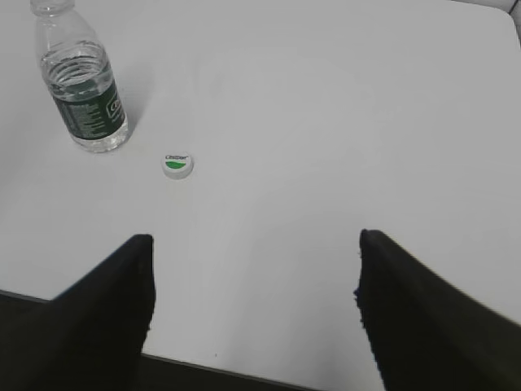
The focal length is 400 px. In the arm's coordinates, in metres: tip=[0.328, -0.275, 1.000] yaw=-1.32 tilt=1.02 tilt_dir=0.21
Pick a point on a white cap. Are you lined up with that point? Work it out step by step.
White cap: at (176, 164)
Spot straight below the gripper: (236, 379)
Gap right in the picture ≈ -0.065 m
Gap up in the picture ≈ 0.197 m
Picture right, in the arm's axes = (cos(yaw), sin(yaw)) = (cos(-1.32), sin(-1.32)) = (0.248, -0.969)
Picture up, in the arm's axes = (-sin(yaw), cos(yaw)) = (0.969, 0.248)
Move = gap right * picture right + gap up * picture up = -0.065 * (0.248, -0.969) + 0.197 * (0.969, 0.248) = (0.175, 0.112) m
Goal = tip + move = (0.328, -0.275) + (0.175, 0.112) = (0.503, -0.163) m
Length of the move = sqrt(0.175^2 + 0.112^2) = 0.208 m
Lined up (within 0.02 m)? 0.208 >= 0.02, so no
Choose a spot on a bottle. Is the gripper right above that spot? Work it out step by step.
Bottle: at (75, 64)
Spot straight below the gripper: (236, 379)
Gap right in the picture ≈ -0.144 m
Gap up in the picture ≈ 0.232 m
Picture right, in the arm's axes = (cos(yaw), sin(yaw)) = (cos(-1.32), sin(-1.32)) = (0.248, -0.969)
Picture up, in the arm's axes = (-sin(yaw), cos(yaw)) = (0.969, 0.248)
Move = gap right * picture right + gap up * picture up = -0.144 * (0.248, -0.969) + 0.232 * (0.969, 0.248) = (0.189, 0.197) m
Goal = tip + move = (0.328, -0.275) + (0.189, 0.197) = (0.517, -0.078) m
Length of the move = sqrt(0.189^2 + 0.197^2) = 0.273 m
Lined up (within 0.02 m)? 0.273 >= 0.02, so no
